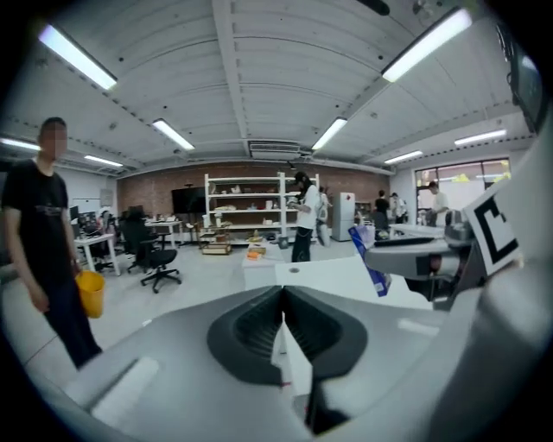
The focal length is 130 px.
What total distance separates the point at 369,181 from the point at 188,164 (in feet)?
20.357

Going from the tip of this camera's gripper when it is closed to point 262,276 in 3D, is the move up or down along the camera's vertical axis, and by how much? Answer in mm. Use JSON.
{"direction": "down", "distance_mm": 621}

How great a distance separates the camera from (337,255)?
2.723 meters

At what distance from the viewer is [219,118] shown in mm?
2000

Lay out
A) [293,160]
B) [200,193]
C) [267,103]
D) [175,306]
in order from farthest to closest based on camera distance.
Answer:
[293,160] → [200,193] → [267,103] → [175,306]

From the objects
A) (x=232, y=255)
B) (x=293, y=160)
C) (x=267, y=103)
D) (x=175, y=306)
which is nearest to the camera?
(x=175, y=306)

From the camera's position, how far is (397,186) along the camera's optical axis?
3.969 metres

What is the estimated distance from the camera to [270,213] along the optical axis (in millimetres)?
3840

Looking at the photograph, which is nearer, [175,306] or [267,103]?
[175,306]

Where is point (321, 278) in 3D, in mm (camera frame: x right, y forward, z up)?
(183, 536, -256)

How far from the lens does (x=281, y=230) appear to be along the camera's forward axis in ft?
12.205

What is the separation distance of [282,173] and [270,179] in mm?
336

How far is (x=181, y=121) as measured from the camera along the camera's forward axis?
5.880ft

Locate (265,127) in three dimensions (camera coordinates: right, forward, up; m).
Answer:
(-0.322, 2.473, 2.031)

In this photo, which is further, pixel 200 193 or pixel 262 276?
pixel 200 193

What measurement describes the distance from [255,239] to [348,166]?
3.865 m

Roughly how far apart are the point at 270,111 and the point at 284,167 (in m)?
1.905

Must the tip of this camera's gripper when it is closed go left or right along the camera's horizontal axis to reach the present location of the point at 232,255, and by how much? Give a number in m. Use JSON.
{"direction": "left", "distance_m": 1.077}

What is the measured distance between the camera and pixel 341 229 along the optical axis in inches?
143.10

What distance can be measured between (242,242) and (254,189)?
5.044ft

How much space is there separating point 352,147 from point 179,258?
5.304 metres

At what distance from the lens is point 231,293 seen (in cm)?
151.3

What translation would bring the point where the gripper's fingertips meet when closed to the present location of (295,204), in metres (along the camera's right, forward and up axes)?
(0.197, 1.607, 0.273)

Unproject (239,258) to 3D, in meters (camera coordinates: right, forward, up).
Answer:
(-0.871, 2.663, -0.813)

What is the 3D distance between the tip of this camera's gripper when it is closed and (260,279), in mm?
1545

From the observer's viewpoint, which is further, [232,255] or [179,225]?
[179,225]

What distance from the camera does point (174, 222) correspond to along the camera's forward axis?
3137 millimetres
